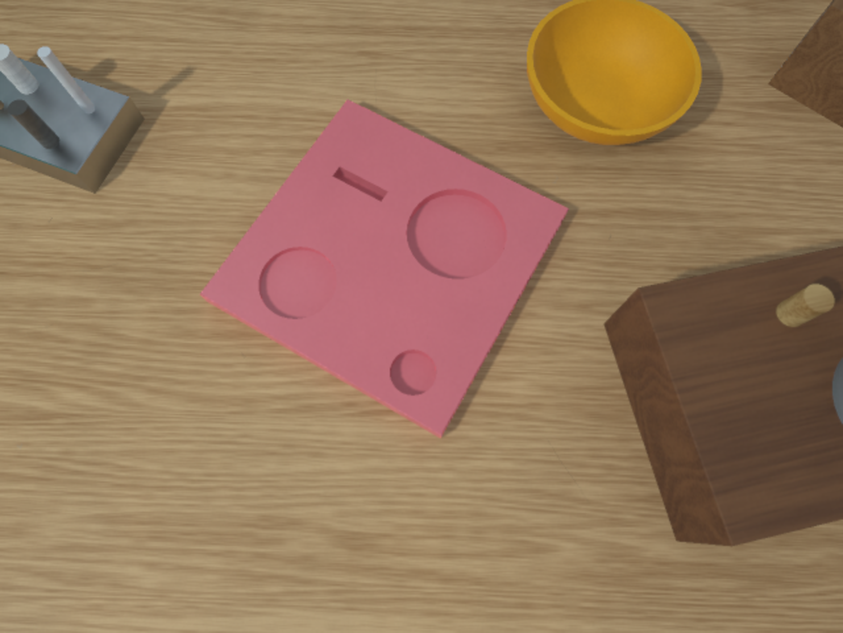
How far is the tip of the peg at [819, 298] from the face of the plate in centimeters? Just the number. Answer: 1.7
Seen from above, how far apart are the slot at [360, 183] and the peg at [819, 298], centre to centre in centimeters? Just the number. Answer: 19.0
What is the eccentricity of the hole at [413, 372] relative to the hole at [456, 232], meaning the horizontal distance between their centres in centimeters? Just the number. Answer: 7.1
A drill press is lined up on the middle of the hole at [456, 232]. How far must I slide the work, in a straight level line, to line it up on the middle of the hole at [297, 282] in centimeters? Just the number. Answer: 7.8
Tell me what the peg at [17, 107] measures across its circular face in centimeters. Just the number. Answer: 0.9
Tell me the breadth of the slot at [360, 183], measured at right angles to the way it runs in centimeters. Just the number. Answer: 0.6
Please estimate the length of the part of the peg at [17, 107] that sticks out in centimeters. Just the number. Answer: 2.5
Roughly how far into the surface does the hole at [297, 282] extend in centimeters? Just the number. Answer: 0.3
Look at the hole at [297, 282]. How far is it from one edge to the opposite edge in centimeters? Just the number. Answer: 3.6
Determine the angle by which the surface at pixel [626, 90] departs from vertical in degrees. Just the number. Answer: 90
